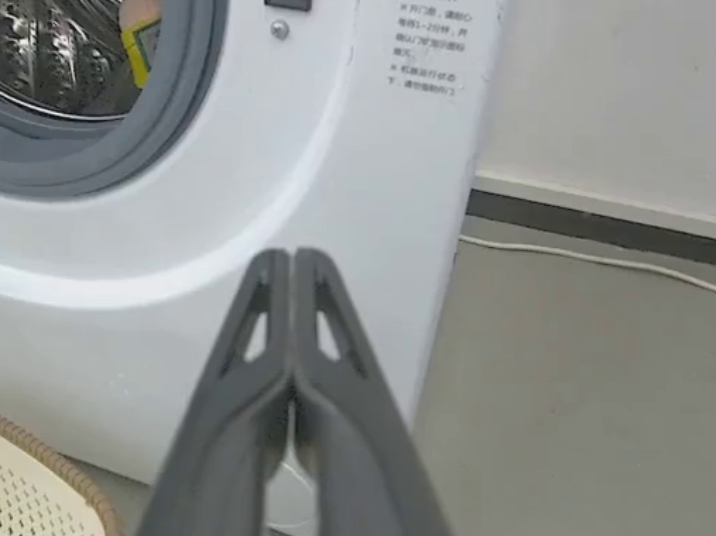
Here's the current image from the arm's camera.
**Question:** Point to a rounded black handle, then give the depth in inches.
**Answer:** Not in this picture.

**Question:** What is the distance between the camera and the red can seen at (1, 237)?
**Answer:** Not in frame.

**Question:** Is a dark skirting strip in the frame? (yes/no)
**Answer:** Yes.

